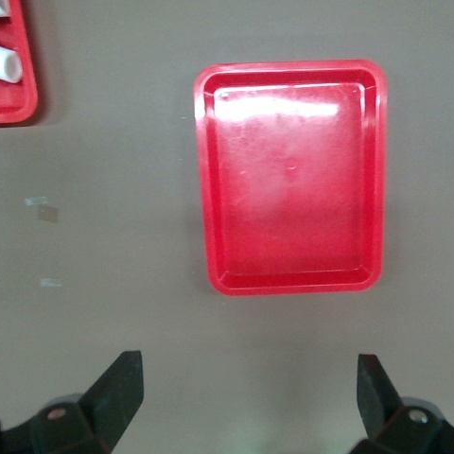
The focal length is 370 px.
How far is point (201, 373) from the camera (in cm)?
62.3
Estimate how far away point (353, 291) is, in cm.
59.5
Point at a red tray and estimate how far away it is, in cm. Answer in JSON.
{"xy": [290, 132], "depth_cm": 53.7}
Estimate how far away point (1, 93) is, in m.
0.513
